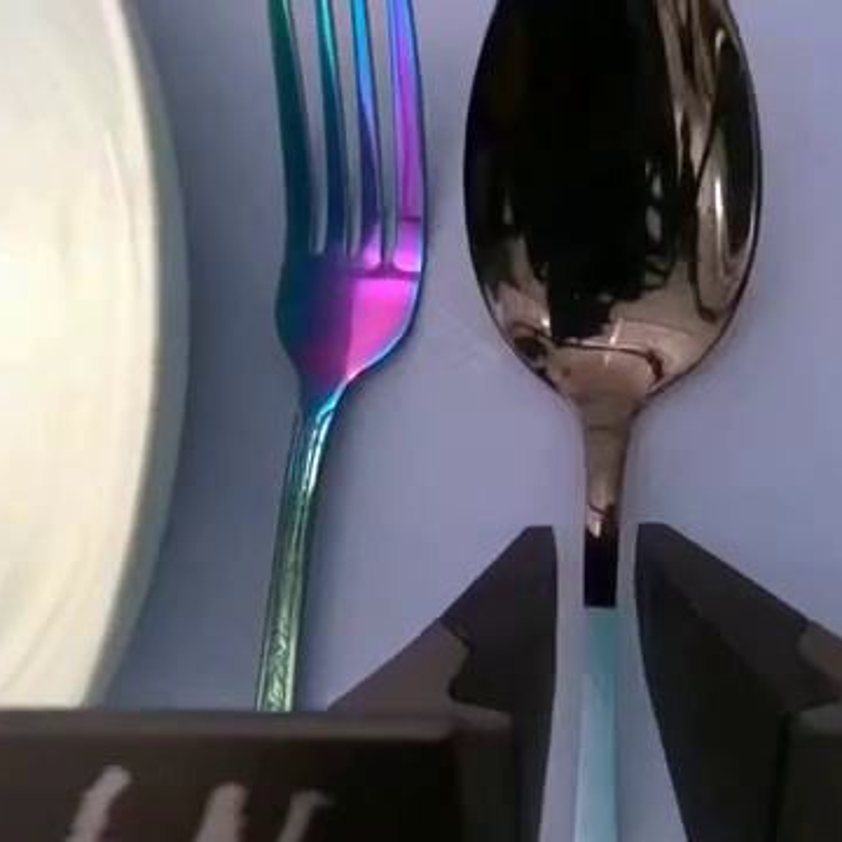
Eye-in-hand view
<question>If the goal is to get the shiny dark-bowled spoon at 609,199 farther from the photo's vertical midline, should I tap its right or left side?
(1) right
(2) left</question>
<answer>(2)</answer>
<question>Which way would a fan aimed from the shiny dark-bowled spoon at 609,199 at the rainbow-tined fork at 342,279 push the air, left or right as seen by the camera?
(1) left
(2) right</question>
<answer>(1)</answer>
